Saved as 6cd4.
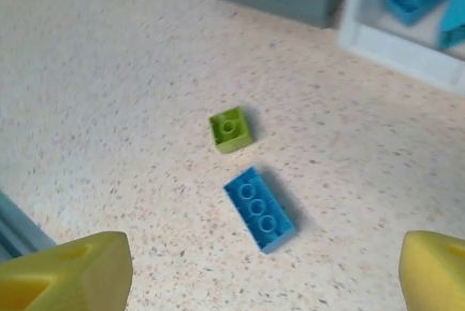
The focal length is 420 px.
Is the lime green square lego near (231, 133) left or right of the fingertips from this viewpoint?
left
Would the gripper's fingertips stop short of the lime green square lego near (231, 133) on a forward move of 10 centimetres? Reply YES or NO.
YES
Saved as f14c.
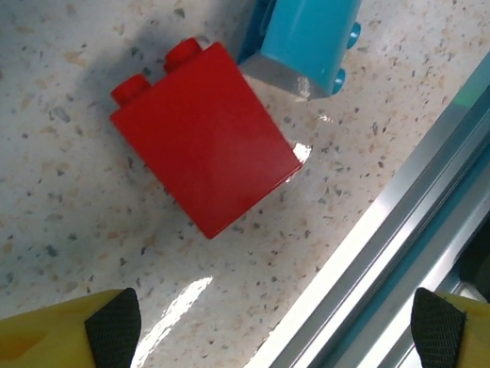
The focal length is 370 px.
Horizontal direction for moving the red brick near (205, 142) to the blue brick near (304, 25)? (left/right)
right
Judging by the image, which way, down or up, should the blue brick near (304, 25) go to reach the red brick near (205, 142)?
down
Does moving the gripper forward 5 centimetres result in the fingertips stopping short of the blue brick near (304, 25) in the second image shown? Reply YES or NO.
NO
